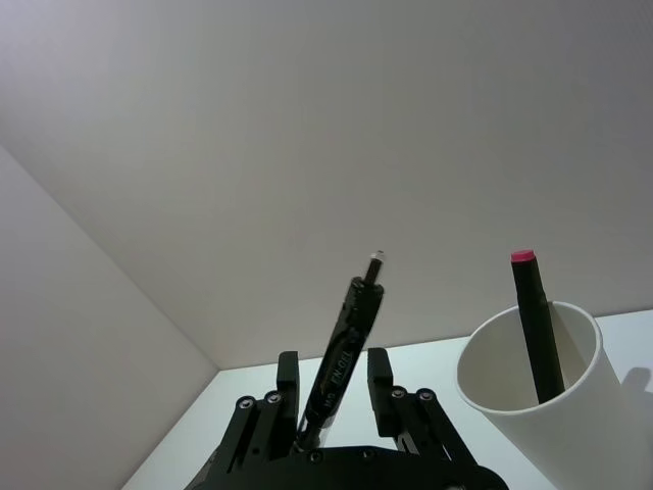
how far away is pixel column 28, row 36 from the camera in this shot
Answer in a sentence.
Pixel column 28, row 36 sits about 0.508 metres away.
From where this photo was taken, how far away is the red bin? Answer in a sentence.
The camera can't see the red bin from here.
